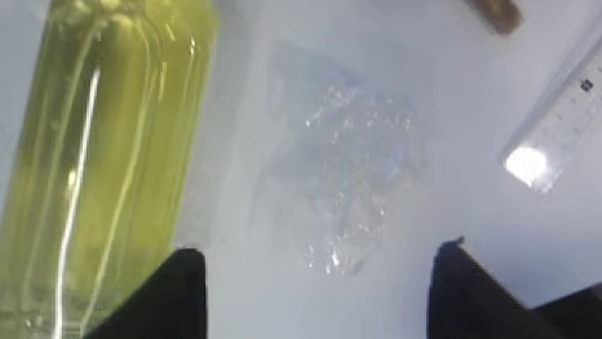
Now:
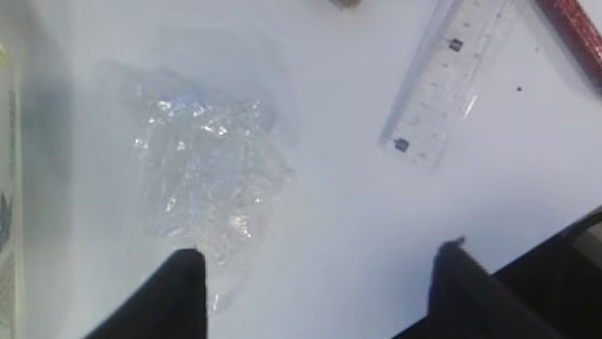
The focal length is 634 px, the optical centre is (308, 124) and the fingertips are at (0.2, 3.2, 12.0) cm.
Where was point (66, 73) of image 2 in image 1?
[248, 46]
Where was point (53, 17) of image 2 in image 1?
out of view
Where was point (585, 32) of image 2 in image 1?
out of view
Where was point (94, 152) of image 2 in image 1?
[255, 118]
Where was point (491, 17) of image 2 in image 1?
out of view
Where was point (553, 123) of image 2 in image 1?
out of view
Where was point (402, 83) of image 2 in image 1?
[531, 110]
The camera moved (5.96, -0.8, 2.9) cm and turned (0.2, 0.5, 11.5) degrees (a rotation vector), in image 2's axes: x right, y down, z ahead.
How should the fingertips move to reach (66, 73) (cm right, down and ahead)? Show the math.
In image 1: (248, 46)
Lens distortion: small
Corrected for the turn = (248, 46) rotated by (-0.2, -0.5, -11.5) degrees = (228, 62)
Parallax in x = 228 − 66 = 162 px
Pixels from centre = 228 − 308 = -80 px
Depth = (focal length × move right − pixels from centre × move ahead) ÷ parallax = (634 × 5.96 − (-80) × 2.9) ÷ 162 = (3778.64 − (-232)) ÷ 162 = 4010.64 ÷ 162 = 24.8 cm
Right of the camera = (x − centre x) × depth ÷ focal length = (66 − 308) × 24.8 ÷ 634 = -9.5 cm
Down from the camera = (y − centre y) × depth ÷ focal length = (73 − 124) × 24.8 ÷ 634 = -2.0 cm
From the fingertips = (right, down, depth) − fingertips = (-9.5, -2.0, 24.8) − (0.2, 3.2, 12.0) = (-9.7, -5.2, 12.8) cm
Between the fingers? no
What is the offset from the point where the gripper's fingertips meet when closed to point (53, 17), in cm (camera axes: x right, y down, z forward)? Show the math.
In image 1: out of view, so can't triangulate
Depth by eye ≈ 25.0 cm
Right of the camera = (x − centre x) × depth ÷ focal length = (53 − 308) × 25.0 ÷ 634 = -10.1 cm
Down from the camera = (y − centre y) × depth ÷ focal length = (17 − 124) × 25.0 ÷ 634 = -4.2 cm
From the fingertips = (right, down, depth) − fingertips = (-10.1, -4.2, 25.0) − (0.2, 3.2, 12.0) = (-10.3, -7.4, 13.0) cm
Between the fingers? no
